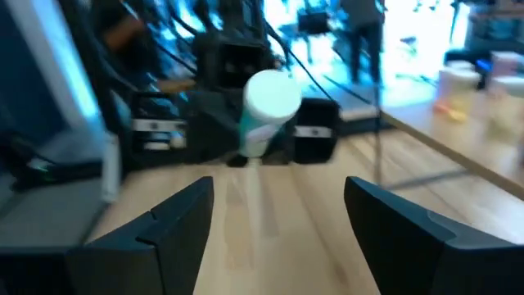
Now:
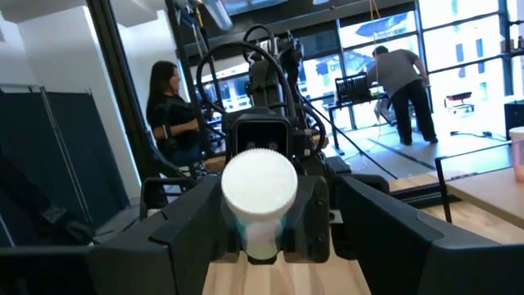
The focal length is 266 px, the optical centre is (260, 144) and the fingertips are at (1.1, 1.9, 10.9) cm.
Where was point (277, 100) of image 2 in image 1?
[243, 23]
